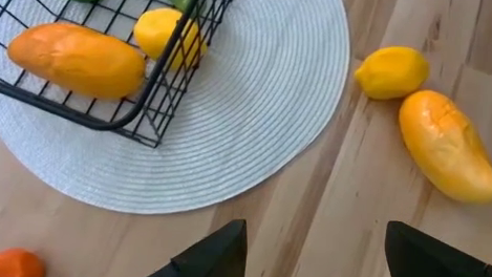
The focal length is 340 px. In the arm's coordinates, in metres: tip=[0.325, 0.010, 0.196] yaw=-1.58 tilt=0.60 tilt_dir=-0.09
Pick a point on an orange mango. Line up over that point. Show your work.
Orange mango: at (77, 59)
Where the gripper would land: (291, 255)
Error right in the image: about -0.182 m
Error up in the image: about 0.157 m
Image right, in the arm's axes = (cos(yaw), sin(yaw)) = (cos(-1.58), sin(-1.58)) = (-0.009, -1.000)
Image up, in the arm's axes = (-sin(yaw), cos(yaw)) = (1.000, -0.009)
Move = error right * image right + error up * image up = -0.182 * (-0.009, -1.000) + 0.157 * (1.000, -0.009) = (0.159, 0.181) m
New position = tip + move = (0.325, 0.010) + (0.159, 0.181) = (0.484, 0.191) m
Distance to move = sqrt(0.159^2 + 0.181^2) = 0.241 m
Lined up before the move (within 0.02 m)? 0.241 >= 0.02, so no
